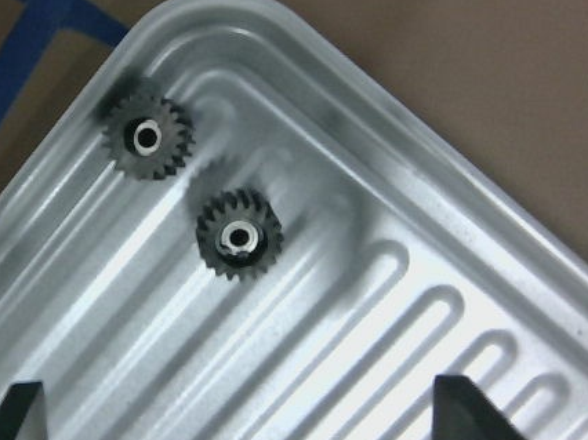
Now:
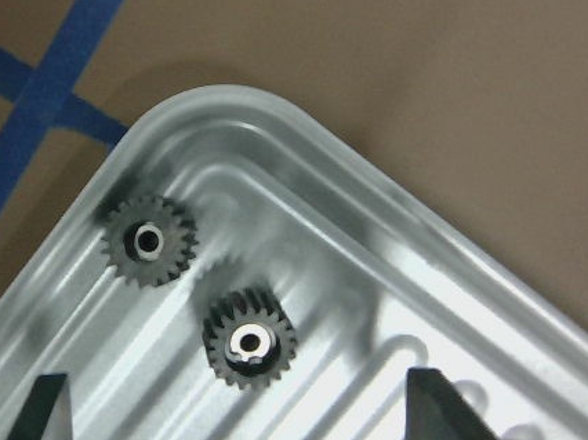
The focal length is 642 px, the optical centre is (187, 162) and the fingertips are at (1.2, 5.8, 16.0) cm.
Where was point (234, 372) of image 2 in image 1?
[223, 263]
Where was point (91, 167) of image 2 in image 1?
[94, 65]
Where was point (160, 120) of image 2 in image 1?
[162, 21]
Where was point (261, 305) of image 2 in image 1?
[251, 202]
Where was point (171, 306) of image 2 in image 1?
[168, 203]
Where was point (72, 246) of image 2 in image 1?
[73, 144]
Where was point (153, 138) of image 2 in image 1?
[155, 39]
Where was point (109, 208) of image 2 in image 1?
[110, 106]
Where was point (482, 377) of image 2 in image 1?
[459, 283]
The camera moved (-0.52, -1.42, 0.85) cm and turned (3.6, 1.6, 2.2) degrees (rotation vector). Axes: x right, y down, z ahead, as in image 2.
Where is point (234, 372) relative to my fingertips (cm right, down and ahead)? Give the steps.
In image 1: (223, 263)
Lens distortion: small
Without the rotation = (223, 263) rotated by (-3.6, -1.6, -2.2) degrees = (210, 304)
Parallax in y = 304 - 372 = -68 px
Pixels from centre = 304 - 162 = 142 px
Depth = (focal length * move down - pixels from centre * move ahead) / parallax = (642 * (-1.42) - 142 * 0.85) / (-68) = (-911.64 - 120.7) / (-68) = -1032.34 / (-68) = 15.2 cm
Right of the camera = (x - centre x) * depth / focal length = (234 - 187) * 15.2 / 642 = 1.1 cm
Down from the camera = (y - centre y) * depth / focal length = (372 - 162) * 15.2 / 642 = 5.0 cm
From the fingertips = (right, down, depth) - fingertips = (1.1, 5.0, 15.2) - (1.2, 5.8, 16.0) = (-0.1, -0.8, -0.8) cm
If I closed now, would that point be between the fingertips? yes
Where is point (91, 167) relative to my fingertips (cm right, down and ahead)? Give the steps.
In image 1: (94, 65)
Lens distortion: small
Without the rotation = (94, 65) rotated by (-3.6, -1.6, -2.2) degrees = (73, 110)
Parallax in y = 110 - 167 = -57 px
Pixels from centre = 110 - 162 = -52 px
Depth = (focal length * move down - pixels from centre * move ahead) / parallax = (642 * (-1.42) - (-52) * 0.85) / (-57) = (-911.64 - (-44.2)) / (-57) = -867.44 / (-57) = 15.2 cm
Right of the camera = (x - centre x) * depth / focal length = (91 - 187) * 15.2 / 642 = -2.3 cm
Down from the camera = (y - centre y) * depth / focal length = (167 - 162) * 15.2 / 642 = 0.1 cm
From the fingertips = (right, down, depth) - fingertips = (-2.3, 0.1, 15.2) - (1.2, 5.8, 16.0) = (-3.5, -5.7, -0.8) cm
If I closed now, would that point be between the fingertips? no
